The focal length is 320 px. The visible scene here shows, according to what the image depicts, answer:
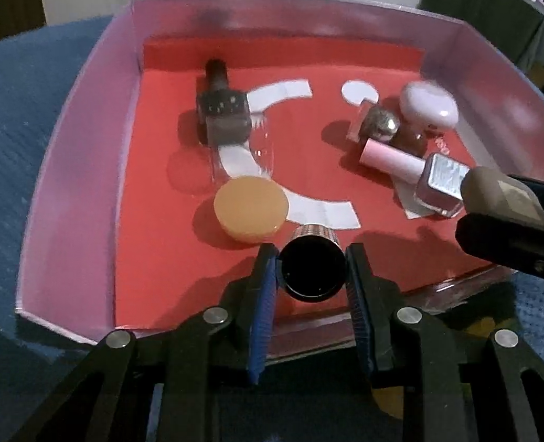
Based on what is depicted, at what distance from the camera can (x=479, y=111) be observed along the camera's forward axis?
25.1cm

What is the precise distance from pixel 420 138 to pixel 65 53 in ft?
1.110

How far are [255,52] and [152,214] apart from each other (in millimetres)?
156

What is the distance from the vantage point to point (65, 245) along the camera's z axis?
0.362 ft

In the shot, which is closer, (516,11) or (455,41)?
(455,41)

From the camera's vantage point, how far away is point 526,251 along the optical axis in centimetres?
8.8

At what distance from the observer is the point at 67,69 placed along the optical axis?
0.233 m

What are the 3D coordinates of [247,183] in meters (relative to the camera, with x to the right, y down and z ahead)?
(-0.013, -0.019, 0.169)

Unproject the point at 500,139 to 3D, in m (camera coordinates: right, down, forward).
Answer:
(0.206, -0.067, 0.233)

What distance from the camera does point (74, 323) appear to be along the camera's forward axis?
0.103 m

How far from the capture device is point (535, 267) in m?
0.084

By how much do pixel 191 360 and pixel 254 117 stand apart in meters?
0.183

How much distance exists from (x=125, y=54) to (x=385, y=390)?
0.825ft

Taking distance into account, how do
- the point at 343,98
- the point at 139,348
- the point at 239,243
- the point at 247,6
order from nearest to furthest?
the point at 139,348, the point at 239,243, the point at 247,6, the point at 343,98

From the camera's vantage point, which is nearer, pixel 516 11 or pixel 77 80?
pixel 77 80

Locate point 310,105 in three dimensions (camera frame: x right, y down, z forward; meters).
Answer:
(0.029, -0.088, 0.236)

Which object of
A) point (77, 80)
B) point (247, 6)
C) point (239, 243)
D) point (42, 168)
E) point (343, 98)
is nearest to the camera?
point (42, 168)

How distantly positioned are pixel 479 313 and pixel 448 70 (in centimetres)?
25.2

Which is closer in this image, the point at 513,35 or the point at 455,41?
the point at 455,41

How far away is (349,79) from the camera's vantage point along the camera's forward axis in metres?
0.255

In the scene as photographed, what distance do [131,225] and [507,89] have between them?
1.011 feet

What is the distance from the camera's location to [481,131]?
0.248 meters

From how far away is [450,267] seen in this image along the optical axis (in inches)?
6.80
